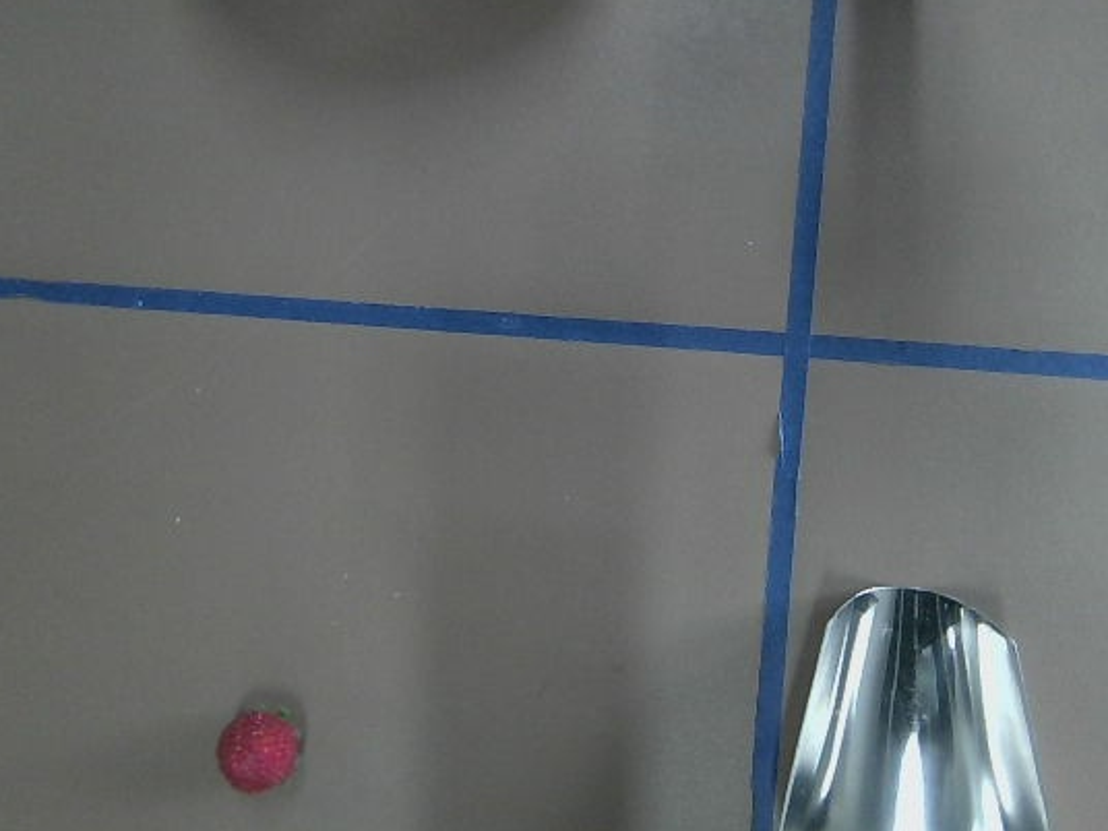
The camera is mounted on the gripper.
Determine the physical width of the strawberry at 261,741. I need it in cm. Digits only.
3.1
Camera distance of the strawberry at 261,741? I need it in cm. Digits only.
38.2
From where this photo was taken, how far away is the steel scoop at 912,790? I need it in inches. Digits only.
14.0
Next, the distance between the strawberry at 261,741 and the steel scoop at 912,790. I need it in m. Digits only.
0.254
